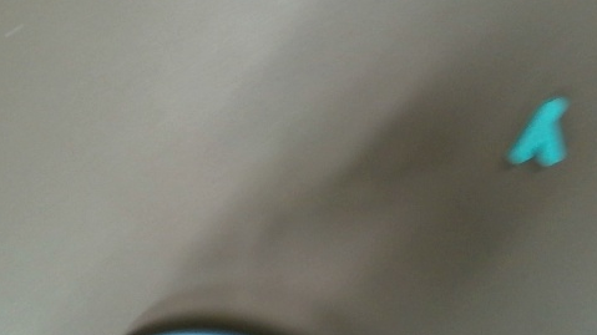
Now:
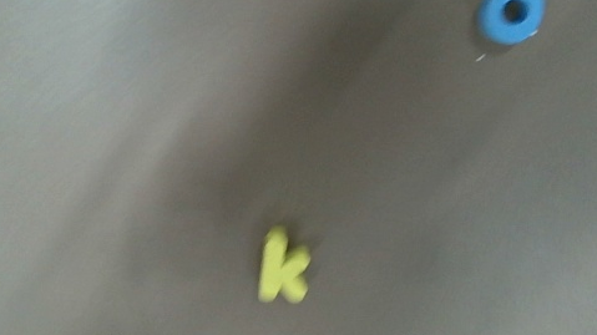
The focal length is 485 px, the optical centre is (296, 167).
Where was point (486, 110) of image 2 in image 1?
out of view
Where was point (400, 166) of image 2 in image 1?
out of view
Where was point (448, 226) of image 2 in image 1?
out of view
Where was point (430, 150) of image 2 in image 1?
out of view
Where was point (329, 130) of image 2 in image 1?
out of view
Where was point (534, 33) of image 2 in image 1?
out of view
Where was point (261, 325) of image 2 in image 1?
out of view
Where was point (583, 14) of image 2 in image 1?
out of view
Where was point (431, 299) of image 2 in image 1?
out of view
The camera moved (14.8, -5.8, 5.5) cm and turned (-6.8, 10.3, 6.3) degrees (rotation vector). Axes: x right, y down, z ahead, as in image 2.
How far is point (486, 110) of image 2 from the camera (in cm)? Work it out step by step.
Match in image 1: out of view, so can't triangulate
Estimated depth ≈ 21.3 cm
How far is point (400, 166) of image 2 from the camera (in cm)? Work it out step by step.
Match in image 1: out of view, so can't triangulate
Estimated depth ≈ 21.8 cm
